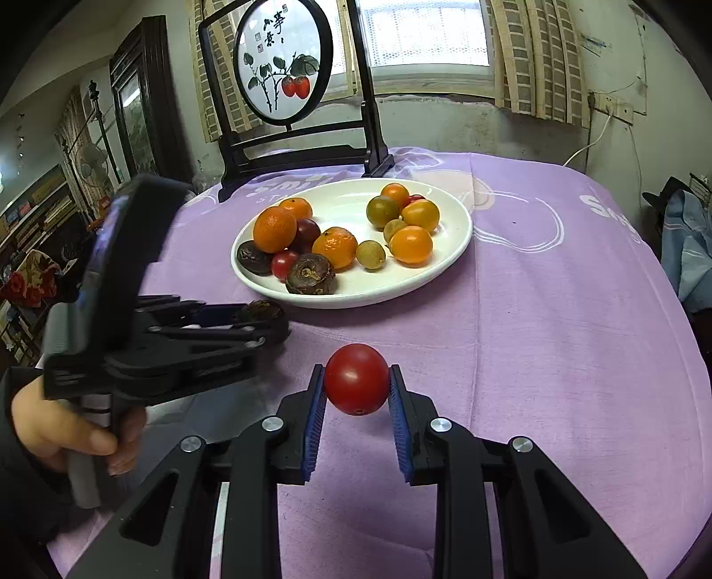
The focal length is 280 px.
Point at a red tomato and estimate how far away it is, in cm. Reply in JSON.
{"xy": [356, 379], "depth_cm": 10.1}
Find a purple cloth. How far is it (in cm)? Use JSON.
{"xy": [556, 312], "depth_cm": 18.3}
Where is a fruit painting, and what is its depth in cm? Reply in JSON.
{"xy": [285, 76], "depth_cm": 35.5}
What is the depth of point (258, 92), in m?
0.422
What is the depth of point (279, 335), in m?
0.211
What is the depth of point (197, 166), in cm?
134.0
